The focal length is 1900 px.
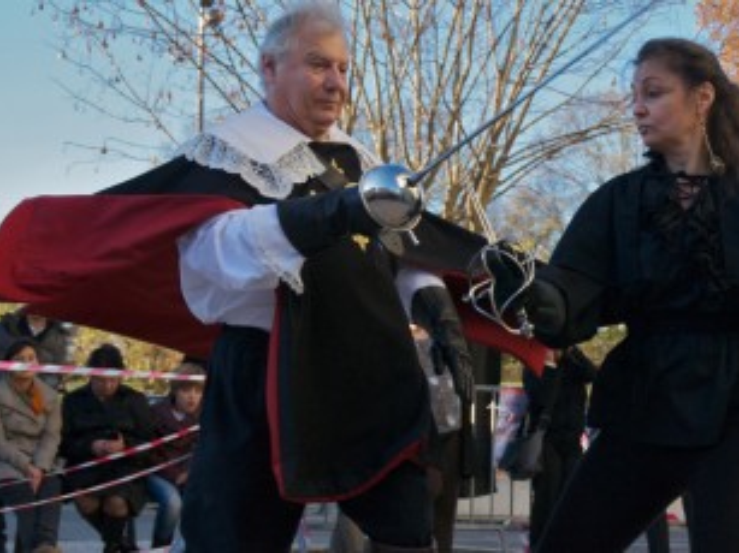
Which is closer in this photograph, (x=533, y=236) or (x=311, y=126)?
(x=311, y=126)

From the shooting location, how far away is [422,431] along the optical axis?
444cm

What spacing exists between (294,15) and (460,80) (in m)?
10.2

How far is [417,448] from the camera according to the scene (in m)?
4.42

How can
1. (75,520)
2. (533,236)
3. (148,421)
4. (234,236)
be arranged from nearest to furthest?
(234,236)
(148,421)
(75,520)
(533,236)

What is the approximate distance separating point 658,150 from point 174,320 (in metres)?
1.36

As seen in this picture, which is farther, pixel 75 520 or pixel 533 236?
pixel 533 236

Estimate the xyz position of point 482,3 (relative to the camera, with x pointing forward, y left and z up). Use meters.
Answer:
(14.79, -0.88, 2.13)

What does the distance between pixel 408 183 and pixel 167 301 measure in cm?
131

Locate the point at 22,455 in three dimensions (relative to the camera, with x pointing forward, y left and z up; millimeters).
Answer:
(10590, 1895, -983)

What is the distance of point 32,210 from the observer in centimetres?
480

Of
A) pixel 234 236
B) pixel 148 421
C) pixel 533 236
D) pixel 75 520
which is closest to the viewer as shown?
pixel 234 236

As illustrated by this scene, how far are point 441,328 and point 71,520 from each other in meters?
12.4

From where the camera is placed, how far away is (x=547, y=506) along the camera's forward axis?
998 centimetres

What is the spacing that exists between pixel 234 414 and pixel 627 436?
95cm

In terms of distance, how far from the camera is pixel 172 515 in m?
11.4

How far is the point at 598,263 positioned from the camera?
4.76m

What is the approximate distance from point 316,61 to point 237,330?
2.27 ft

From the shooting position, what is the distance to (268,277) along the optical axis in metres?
4.20

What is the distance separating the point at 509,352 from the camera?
610 centimetres

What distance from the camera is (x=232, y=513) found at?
4359 millimetres

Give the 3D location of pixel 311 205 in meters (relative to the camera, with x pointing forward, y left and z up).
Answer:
(4.07, 0.12, 0.15)

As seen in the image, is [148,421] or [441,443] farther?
[148,421]
